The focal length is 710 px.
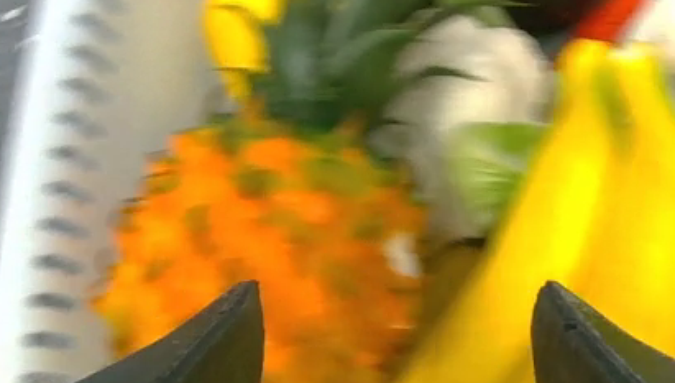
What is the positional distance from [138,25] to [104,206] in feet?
0.232

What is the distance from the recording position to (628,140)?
19.9 centimetres

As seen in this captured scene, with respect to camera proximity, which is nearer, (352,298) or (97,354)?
(352,298)

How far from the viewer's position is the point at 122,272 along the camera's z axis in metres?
0.213

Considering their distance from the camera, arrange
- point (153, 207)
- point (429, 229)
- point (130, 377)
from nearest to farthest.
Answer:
point (130, 377) < point (153, 207) < point (429, 229)

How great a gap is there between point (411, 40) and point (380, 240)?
0.082 metres

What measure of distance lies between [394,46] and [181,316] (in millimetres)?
109

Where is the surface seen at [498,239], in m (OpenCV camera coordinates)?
(0.051, 0.015, 0.219)

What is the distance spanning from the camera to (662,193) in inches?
7.70

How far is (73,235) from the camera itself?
0.235m

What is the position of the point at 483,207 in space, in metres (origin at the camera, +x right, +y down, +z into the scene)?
(0.052, 0.006, 0.246)

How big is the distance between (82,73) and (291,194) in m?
0.094

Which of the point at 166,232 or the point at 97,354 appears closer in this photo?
the point at 166,232

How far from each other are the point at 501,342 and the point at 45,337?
136mm

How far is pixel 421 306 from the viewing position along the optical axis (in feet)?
0.735

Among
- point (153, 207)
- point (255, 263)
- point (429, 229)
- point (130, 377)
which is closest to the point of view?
point (130, 377)

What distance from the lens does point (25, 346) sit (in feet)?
0.703

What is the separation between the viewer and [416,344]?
220 millimetres

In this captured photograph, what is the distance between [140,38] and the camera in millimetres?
274

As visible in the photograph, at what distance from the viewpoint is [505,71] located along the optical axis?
0.264 meters

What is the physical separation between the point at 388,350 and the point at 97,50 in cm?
14.2

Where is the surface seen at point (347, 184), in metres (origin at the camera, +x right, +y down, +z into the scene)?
(0.003, -0.002, 0.204)

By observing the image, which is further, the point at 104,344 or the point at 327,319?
the point at 104,344
